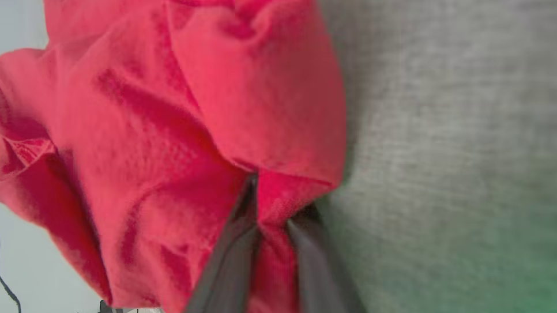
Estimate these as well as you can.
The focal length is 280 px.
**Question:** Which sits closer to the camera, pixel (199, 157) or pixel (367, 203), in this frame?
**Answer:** Pixel (367, 203)

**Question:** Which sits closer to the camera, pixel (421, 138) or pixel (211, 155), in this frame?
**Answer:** Pixel (421, 138)

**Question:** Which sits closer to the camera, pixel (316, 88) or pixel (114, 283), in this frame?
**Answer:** Pixel (316, 88)

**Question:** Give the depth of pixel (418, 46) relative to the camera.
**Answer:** Around 2 inches

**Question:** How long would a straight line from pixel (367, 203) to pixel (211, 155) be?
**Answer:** Around 2 inches

